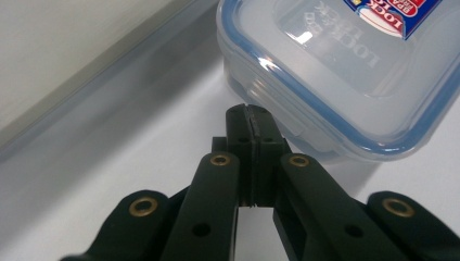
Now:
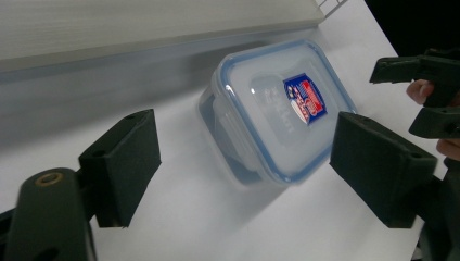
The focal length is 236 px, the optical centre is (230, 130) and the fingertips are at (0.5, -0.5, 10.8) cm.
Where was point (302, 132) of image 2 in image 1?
[397, 55]
